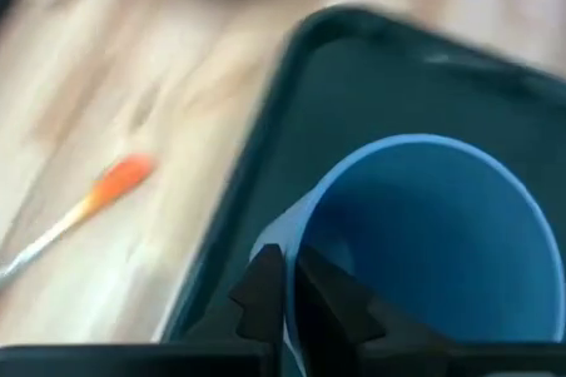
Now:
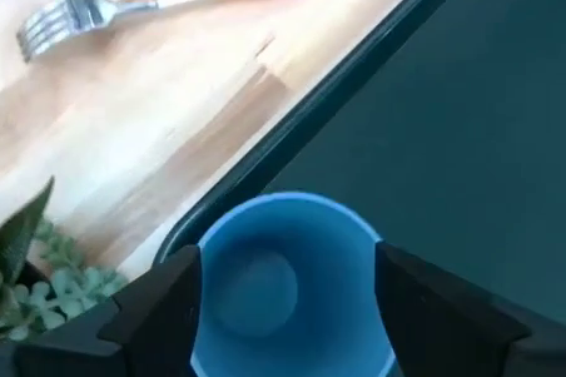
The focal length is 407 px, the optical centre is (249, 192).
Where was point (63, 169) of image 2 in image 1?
out of view
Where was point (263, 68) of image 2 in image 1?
[139, 270]
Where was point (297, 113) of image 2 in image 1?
[178, 312]
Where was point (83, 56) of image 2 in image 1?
out of view
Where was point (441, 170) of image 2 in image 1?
hidden
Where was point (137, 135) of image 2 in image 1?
out of view
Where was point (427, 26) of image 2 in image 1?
[269, 163]
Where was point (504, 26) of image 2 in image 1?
[336, 130]
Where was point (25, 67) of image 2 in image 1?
out of view
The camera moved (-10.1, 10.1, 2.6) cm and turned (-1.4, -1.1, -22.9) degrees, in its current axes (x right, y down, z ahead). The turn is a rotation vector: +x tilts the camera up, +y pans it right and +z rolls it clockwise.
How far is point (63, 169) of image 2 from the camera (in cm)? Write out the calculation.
Same point in image 1: out of view, so can't triangulate
Depth by eye ≈ 24.7 cm
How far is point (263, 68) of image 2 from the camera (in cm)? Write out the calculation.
Same point in image 1: (139, 270)
Lens distortion: small
Corrected for the turn = (139, 270) rotated by (1.4, 1.1, 22.9) degrees = (128, 213)
Disparity in y = 213 - 68 = 145 px
Pixels from centre = 213 - 192 = 21 px
Depth = (focal length × move down - pixels from centre × move ahead) / disparity = (407 × 10.1 - 21 × 2.6) / 145 = (4110.7 - 54.6) / 145 = 4056.1 / 145 = 28.0 cm
